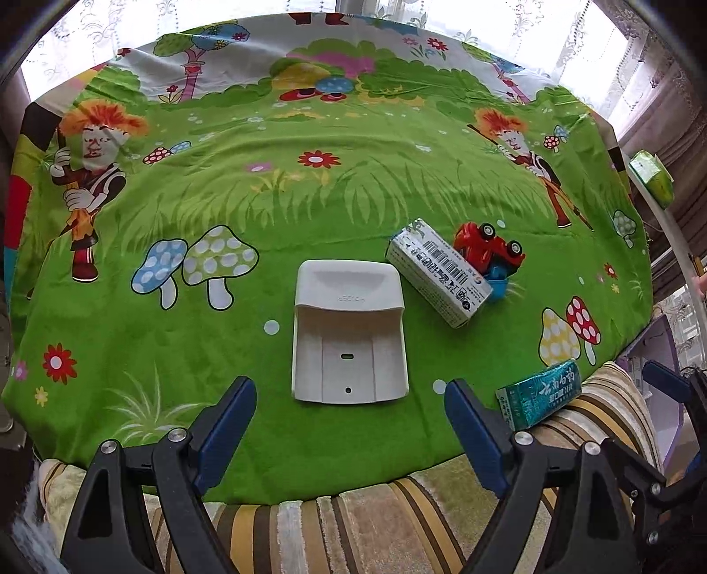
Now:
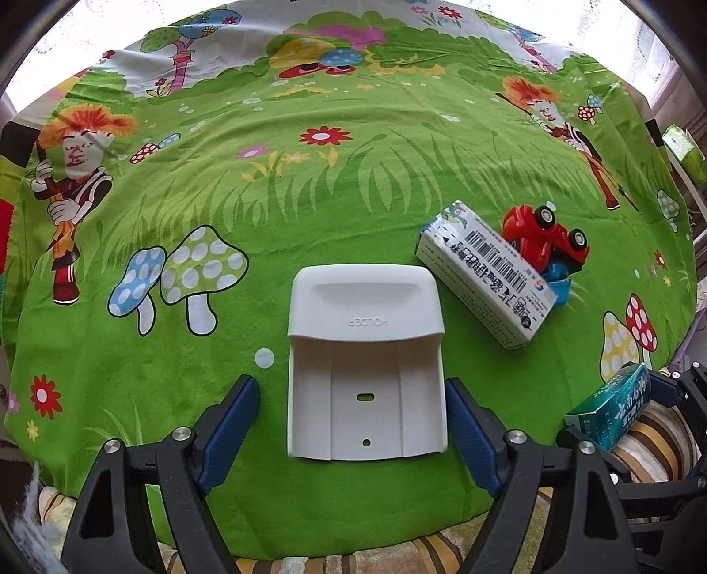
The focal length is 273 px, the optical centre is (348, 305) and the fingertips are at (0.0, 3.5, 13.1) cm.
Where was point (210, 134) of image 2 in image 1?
[219, 146]
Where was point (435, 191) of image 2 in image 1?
[403, 210]
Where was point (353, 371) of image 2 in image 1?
[338, 337]
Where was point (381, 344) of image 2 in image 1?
[361, 313]
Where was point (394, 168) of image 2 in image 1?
[373, 190]
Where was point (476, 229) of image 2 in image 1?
[431, 239]
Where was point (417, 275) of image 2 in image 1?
[386, 268]
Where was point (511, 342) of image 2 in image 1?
[456, 322]
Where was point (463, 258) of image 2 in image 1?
[419, 259]
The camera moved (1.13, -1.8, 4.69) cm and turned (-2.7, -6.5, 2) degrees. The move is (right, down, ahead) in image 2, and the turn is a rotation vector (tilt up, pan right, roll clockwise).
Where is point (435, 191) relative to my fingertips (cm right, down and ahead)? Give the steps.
Same point in image 1: (403, 210)
Lens distortion: too large to triangulate
Depth by eye: about 16.3 cm
Right of the camera: about 5.7 cm
Down from the camera: about -7.5 cm
Offset = (right, down, depth) - fingertips = (5.7, -7.5, 16.3) - (0.0, 3.5, 13.1) = (5.7, -11.0, 3.2) cm
Between the fingers? no
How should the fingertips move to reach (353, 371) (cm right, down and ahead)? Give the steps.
Same point in image 1: (338, 337)
Lens distortion: small
Without the rotation = (338, 337) rotated by (2.7, 6.5, -2) degrees = (370, 324)
Parallax in y = 324 - 371 = -47 px
Pixels from centre = 324 - 305 = 19 px
Depth = (focal length * move down - pixels from centre * move ahead) / parallax = (273 * (-1.8) - 19 * 4.69) / (-47) = (-491.4 - 89.11) / (-47) = -580.51 / (-47) = 12.4 cm
Right of the camera = (x - centre x) * depth / focal length = (353 - 348) * 12.4 / 273 = 0.2 cm
Down from the camera = (y - centre y) * depth / focal length = (371 - 305) * 12.4 / 273 = 3.0 cm
Offset = (right, down, depth) - fingertips = (0.2, 3.0, 12.4) - (0.0, 3.5, 13.1) = (0.2, -0.5, -0.7) cm
Between the fingers? yes
